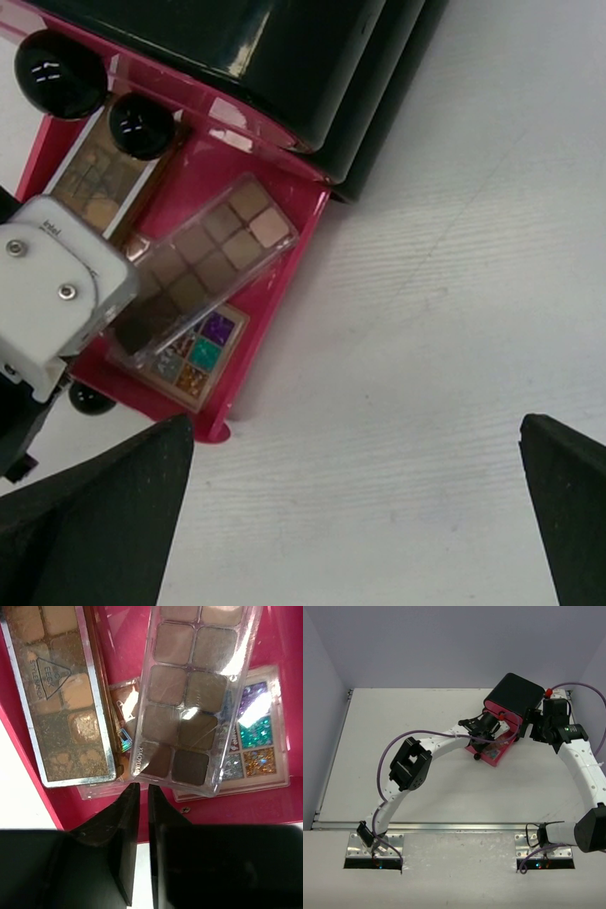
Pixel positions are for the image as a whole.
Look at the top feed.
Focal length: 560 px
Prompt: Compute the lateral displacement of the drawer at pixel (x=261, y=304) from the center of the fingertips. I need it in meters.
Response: Left 0.056 m.

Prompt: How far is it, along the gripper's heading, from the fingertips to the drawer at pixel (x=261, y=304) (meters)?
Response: 0.163 m.

